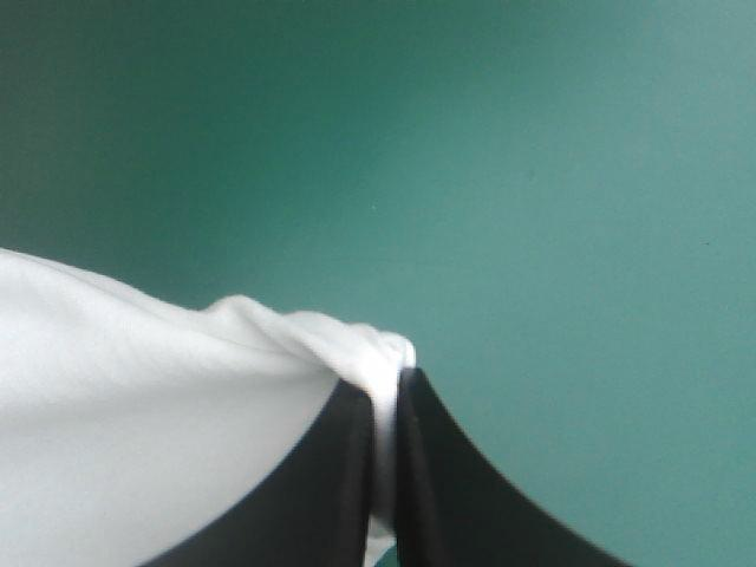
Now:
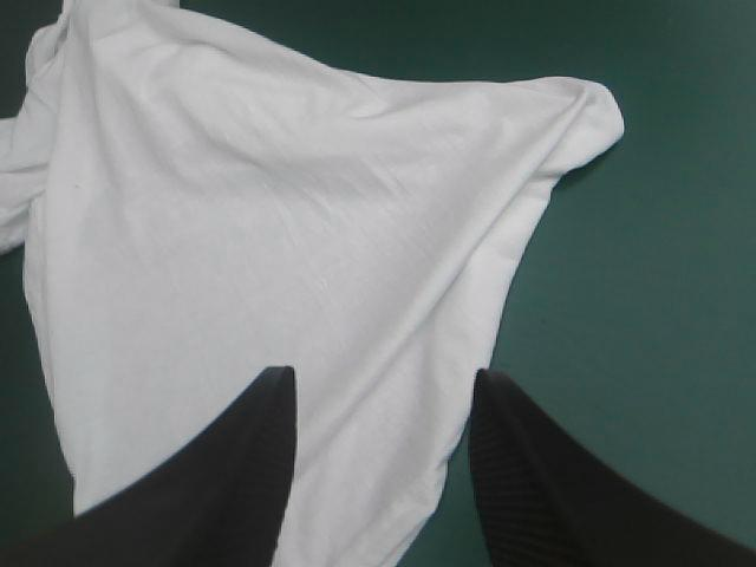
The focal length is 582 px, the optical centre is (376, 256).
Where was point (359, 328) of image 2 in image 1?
out of view
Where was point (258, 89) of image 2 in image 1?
out of view
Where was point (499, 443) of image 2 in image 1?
on the gripper
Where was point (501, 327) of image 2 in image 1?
out of view
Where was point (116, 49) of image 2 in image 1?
out of view
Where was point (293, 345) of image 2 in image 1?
out of view
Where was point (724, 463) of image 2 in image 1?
out of view
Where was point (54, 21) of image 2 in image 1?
out of view
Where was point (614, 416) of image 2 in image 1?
out of view
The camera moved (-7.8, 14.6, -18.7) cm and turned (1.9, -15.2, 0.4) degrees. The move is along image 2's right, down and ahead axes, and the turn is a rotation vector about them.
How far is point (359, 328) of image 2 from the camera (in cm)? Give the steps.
In image 1: out of view, so can't triangulate
Depth by eye ~ 37.2 cm
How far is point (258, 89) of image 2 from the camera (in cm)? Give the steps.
In image 1: out of view, so can't triangulate
Depth by eye ~ 46.8 cm
